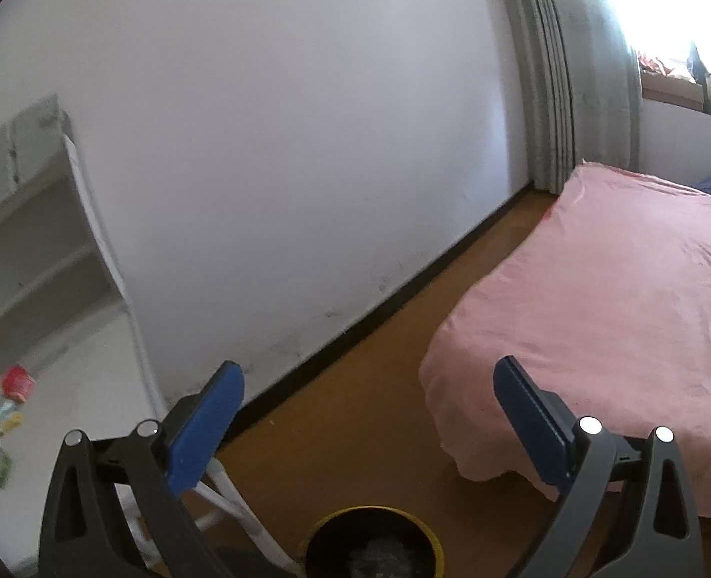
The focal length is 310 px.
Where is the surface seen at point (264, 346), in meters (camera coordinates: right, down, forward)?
(-0.286, 0.181, 0.928)

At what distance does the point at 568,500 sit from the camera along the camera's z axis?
0.126 ft

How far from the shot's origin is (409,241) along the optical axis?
124.5cm

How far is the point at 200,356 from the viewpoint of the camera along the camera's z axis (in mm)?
785

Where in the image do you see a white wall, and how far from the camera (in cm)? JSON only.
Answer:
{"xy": [293, 149], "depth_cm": 81.2}

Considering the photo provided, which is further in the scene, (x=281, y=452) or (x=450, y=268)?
(x=450, y=268)

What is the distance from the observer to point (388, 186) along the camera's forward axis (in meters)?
1.092

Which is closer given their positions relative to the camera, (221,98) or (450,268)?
(221,98)

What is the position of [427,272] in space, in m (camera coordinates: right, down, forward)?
(0.322, -0.072, 1.358)

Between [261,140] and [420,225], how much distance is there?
2.497ft

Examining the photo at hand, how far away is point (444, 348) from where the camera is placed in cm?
47.2

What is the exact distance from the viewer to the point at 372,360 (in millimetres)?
1055

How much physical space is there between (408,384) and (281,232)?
61.0cm

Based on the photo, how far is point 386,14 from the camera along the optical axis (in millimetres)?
848

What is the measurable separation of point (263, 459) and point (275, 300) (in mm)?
495

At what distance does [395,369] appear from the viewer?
1002mm

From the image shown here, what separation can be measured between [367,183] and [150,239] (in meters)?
0.720

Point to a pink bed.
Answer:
(644, 309)

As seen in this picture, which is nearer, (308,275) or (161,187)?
(161,187)
